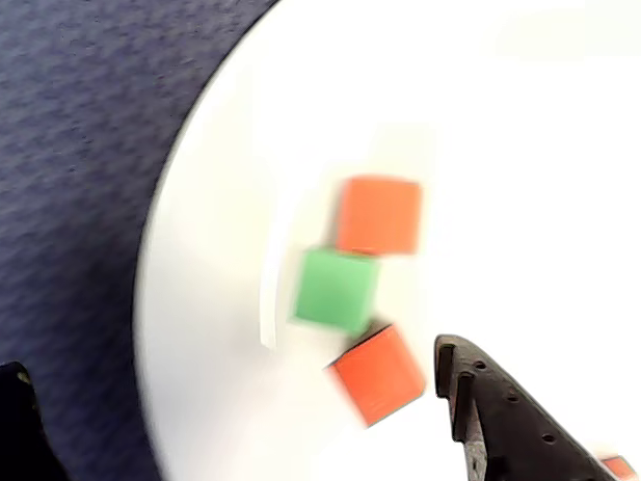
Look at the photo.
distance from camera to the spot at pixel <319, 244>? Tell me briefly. Seen from the camera, the spot at pixel <319, 244> lies at a depth of 17.1 cm.
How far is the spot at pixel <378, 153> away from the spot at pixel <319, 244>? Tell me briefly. From the spot at pixel <378, 153> to the spot at pixel <319, 244> it is 3.4 cm.
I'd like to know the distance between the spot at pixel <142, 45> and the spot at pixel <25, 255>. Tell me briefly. distance from the spot at pixel <142, 45> to the spot at pixel <25, 255> is roughly 7.7 cm
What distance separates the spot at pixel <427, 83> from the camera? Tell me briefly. From the lens, the spot at pixel <427, 83> is about 17.4 cm away.
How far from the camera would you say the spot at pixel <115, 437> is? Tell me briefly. Relative to the camera, the spot at pixel <115, 437> sits at a depth of 16.6 cm.
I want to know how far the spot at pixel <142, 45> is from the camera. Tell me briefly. Measured from the camera, the spot at pixel <142, 45> is 16.6 cm away.
